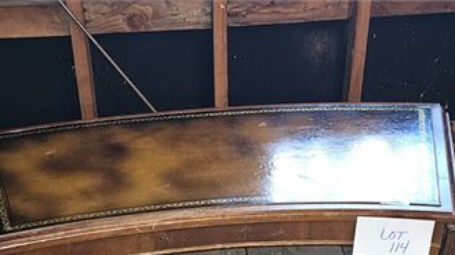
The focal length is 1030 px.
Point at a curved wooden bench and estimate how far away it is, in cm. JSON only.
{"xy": [203, 196], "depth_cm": 173.0}
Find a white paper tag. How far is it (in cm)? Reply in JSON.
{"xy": [393, 237], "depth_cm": 167.7}
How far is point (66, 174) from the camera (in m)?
1.803
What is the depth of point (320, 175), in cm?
177.6
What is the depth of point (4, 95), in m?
2.417
